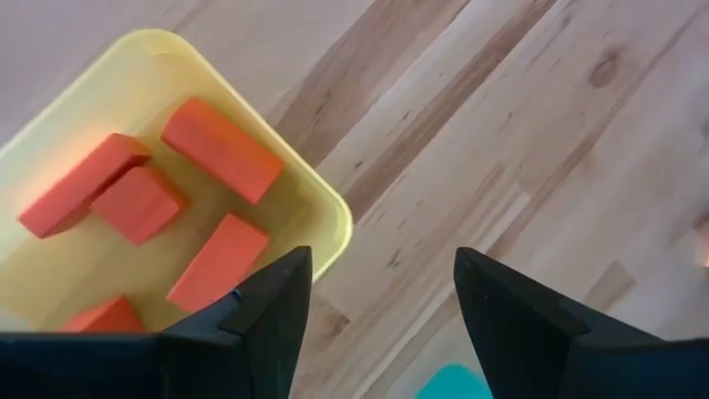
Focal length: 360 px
How far ahead of the fingertips, in the direction they point, is the yellow tray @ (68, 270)? I need it in mm. Reply in plain English.
81 mm along the approach axis.

teleop check: sideways distance from claw to the yellow tray? I need it in mm. Reply in plain English.
Close to 176 mm left.

Does the TCP fall short of the orange brick @ (141, 203) after 38 mm along its heading?
Yep.

To aim at the yellow tray, must I shift up or down in what my camera sees? Reply in plain English.
Down, in its own frame.

Does the orange brick @ (141, 203) lie left or right of the jaws? Reply in plain English.
I'm going with left.

